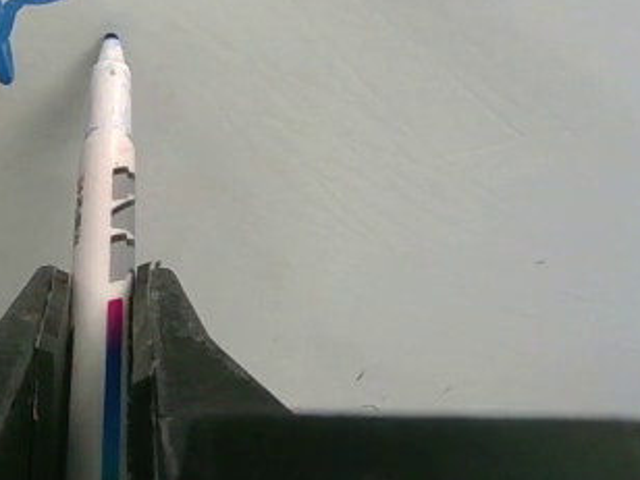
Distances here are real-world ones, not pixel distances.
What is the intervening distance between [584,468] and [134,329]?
0.326 ft

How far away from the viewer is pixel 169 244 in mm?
223

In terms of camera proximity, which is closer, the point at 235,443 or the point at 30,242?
the point at 235,443

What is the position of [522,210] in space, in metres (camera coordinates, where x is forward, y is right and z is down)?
(0.239, 0.049, -0.008)

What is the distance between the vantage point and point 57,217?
21.0 centimetres

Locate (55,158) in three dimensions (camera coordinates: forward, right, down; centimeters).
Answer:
(19.9, -6.0, -1.8)

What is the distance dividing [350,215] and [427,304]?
0.139ft

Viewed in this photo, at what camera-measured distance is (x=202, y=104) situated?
19.7 cm

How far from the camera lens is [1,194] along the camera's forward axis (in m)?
0.202

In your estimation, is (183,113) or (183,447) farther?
(183,113)

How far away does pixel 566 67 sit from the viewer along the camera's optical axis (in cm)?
21.2

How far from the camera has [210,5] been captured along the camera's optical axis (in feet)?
0.596

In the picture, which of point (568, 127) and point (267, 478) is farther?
point (568, 127)

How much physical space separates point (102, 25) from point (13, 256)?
0.068m

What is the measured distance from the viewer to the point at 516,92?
21.4 centimetres

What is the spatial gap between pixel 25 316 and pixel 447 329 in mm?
170

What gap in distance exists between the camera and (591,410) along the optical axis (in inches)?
12.04

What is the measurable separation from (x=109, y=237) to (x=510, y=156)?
11.7cm

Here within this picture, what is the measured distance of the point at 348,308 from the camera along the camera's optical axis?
0.828 ft

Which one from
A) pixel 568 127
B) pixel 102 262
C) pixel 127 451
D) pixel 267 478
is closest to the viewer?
pixel 267 478

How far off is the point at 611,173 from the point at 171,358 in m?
0.164

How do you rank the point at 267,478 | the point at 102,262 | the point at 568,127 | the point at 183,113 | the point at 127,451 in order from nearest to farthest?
1. the point at 267,478
2. the point at 127,451
3. the point at 102,262
4. the point at 183,113
5. the point at 568,127

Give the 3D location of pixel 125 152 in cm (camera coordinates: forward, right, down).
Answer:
(15.5, -3.4, -1.5)
